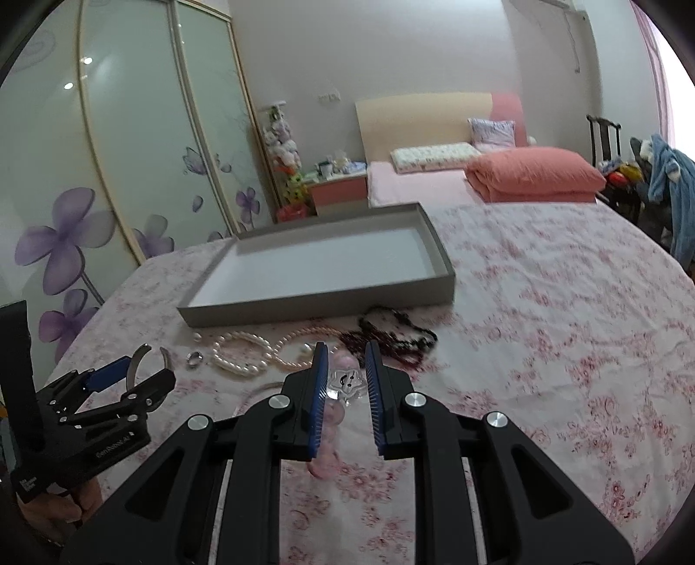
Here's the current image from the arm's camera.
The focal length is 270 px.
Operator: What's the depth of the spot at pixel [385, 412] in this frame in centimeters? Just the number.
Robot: 7.1
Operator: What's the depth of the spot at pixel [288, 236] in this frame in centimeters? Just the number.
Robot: 44.2
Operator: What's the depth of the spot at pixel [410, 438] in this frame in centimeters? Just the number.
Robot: 6.2
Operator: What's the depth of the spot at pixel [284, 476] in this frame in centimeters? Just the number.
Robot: 14.8
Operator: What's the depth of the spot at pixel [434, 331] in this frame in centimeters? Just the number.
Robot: 23.2
